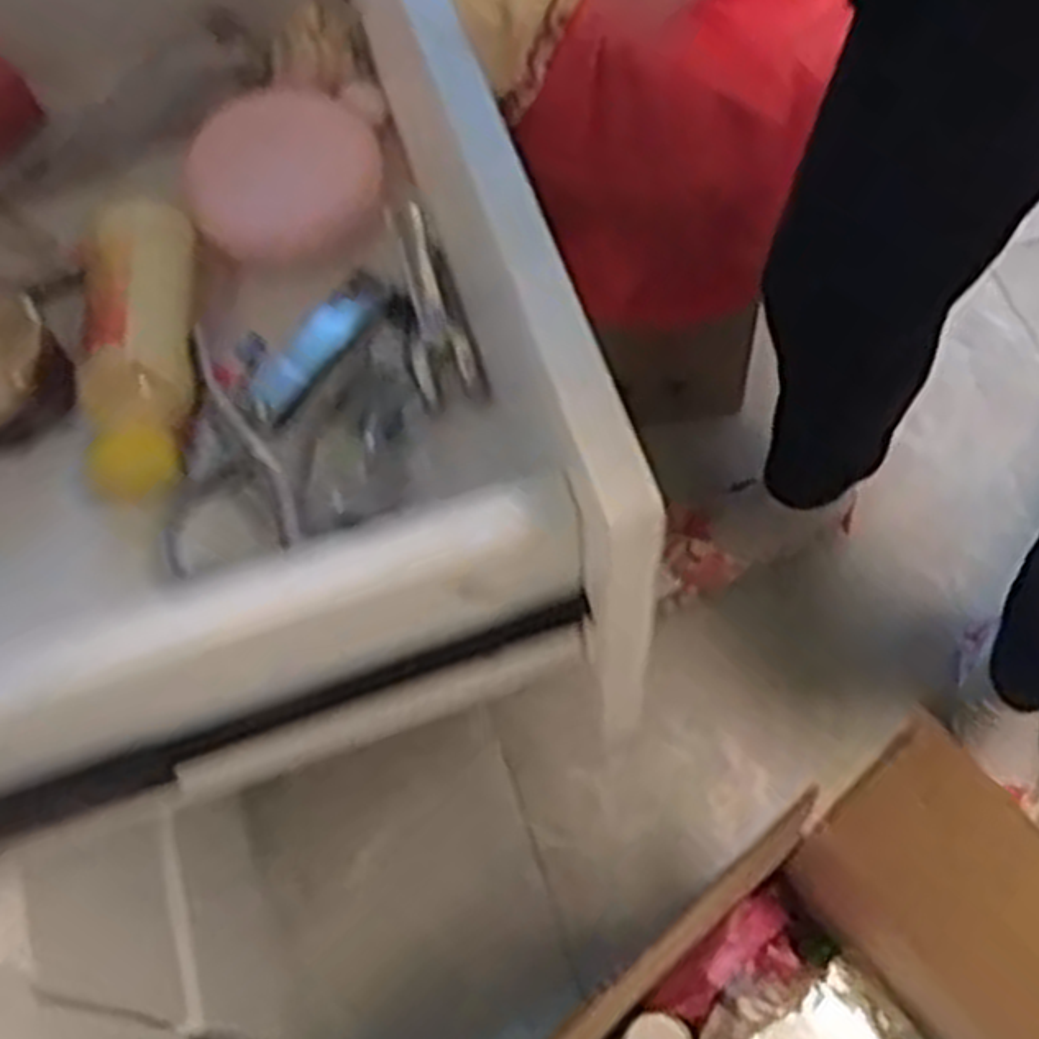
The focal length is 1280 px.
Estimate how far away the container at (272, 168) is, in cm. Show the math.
Edge pixels: (183, 179), (385, 179)
Actual span ≈ 8.4 cm
Span in the image = 385 − 183 = 202 px
Distance = focal length × actual span ÷ span in the image = 1280 × 8.4 ÷ 202 = 53.2 cm
